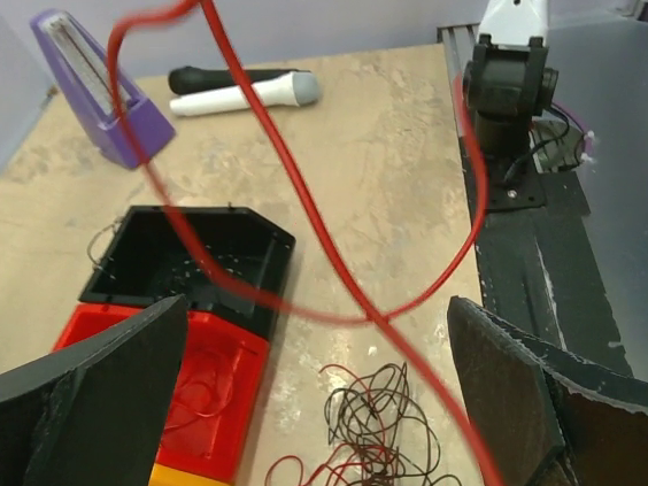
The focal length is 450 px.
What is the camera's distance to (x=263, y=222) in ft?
1.52

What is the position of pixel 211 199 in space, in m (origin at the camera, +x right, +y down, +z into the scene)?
(-0.146, -0.057, 0.591)

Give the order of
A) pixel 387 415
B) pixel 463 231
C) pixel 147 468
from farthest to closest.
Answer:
pixel 463 231
pixel 387 415
pixel 147 468

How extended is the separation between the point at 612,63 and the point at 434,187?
0.33m

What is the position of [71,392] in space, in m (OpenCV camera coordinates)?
(-0.047, 0.028, 0.085)

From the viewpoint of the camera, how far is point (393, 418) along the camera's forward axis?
0.39m

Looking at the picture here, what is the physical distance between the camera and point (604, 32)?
633 mm

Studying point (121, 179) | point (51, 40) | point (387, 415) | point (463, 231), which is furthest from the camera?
point (121, 179)

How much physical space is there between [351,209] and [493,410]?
0.44 metres

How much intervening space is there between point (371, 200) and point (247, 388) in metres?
0.26

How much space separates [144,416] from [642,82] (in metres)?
0.69

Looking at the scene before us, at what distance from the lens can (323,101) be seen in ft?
2.21

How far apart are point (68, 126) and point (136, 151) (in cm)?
21.1

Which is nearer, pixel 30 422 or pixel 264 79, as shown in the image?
pixel 30 422

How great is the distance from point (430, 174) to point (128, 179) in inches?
16.68

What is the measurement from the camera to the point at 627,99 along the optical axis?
54.6 cm

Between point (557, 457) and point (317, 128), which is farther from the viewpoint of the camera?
point (317, 128)

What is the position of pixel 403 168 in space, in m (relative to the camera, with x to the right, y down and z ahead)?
(0.101, -0.094, 0.559)

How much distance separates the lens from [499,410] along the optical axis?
10.3 centimetres

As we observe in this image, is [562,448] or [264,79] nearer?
[562,448]

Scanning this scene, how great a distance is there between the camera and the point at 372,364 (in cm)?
42.0

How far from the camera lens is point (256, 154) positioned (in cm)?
62.8

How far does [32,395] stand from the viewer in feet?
0.25
